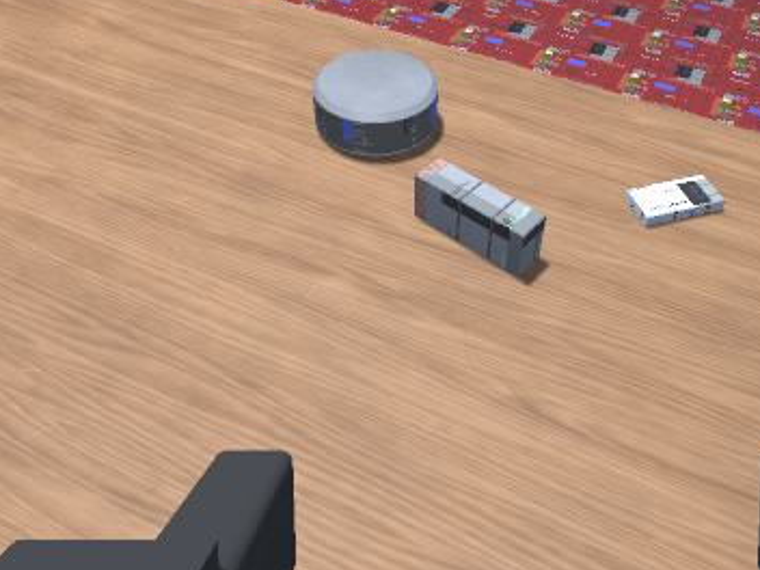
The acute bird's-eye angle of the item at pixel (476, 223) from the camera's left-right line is 43°.
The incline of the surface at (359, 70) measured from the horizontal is 0°.
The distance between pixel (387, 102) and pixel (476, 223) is 11.4 cm.
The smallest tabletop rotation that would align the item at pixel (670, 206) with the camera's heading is 76°.
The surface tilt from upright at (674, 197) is 89°.
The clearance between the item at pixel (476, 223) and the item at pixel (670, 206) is 7.3 cm.
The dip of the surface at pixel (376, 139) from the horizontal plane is 90°.
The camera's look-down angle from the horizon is 48°.
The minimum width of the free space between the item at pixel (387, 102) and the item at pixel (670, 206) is 13.7 cm.
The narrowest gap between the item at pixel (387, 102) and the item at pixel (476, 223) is 4.7 cm.
